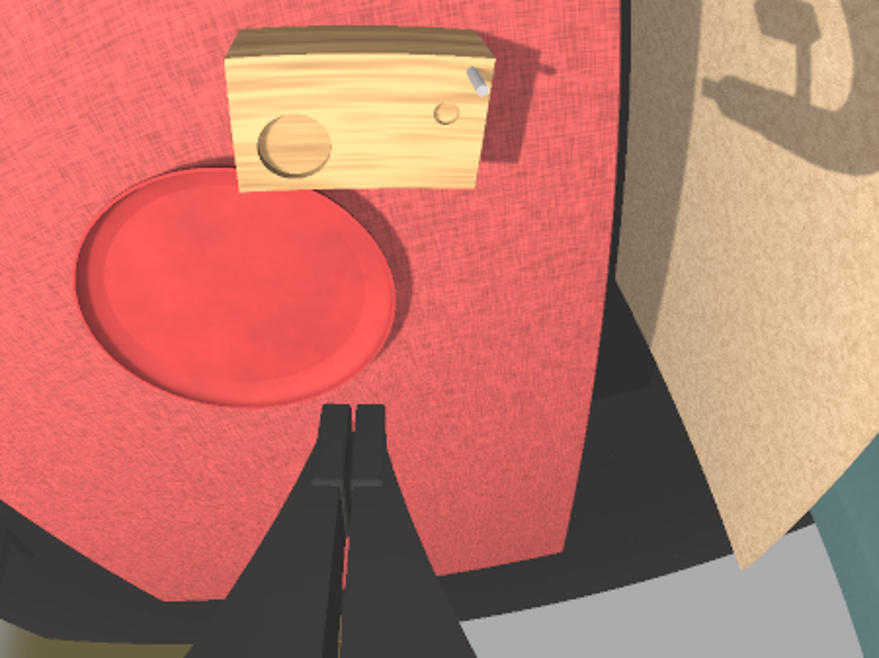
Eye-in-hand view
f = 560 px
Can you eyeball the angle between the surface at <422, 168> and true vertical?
90 degrees
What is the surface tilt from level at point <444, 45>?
90 degrees
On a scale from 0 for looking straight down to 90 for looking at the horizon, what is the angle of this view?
48 degrees
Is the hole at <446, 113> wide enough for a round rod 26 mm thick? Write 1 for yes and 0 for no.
0
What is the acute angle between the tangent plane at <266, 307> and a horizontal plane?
0 degrees
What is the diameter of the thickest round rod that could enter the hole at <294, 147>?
41 mm
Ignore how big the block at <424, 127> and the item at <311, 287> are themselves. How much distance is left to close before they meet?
4 mm
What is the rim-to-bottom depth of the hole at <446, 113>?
4 mm
